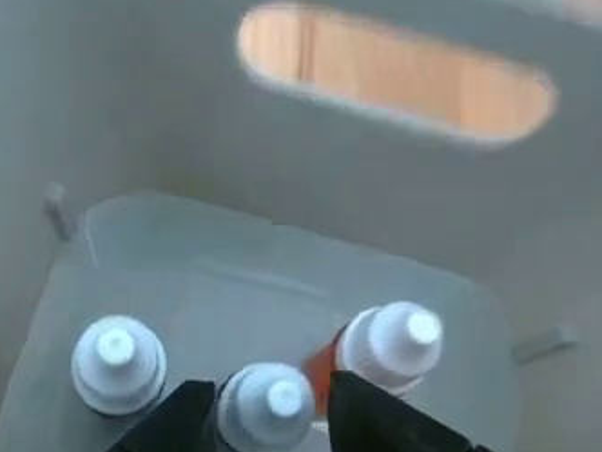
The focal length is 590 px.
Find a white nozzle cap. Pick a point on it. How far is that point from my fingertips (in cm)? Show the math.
Where the fingertips would meet: at (273, 396), depth: about 10.9 cm
White nozzle cap: at (392, 336), depth: about 10.1 cm
Forward = object depth - fingertip depth = 10.1 - 10.9 = -0.8 cm
Right of the fingertips: about 2.0 cm
Down from the fingertips: about -1.2 cm
Total distance = sqrt(forward^2 + right^2 + down^2) = sqrt((-0.8)^2 + 2.0^2 + (-1.2)^2) = 2.5 cm
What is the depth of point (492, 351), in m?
0.147
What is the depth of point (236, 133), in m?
0.122
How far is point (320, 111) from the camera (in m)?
0.113
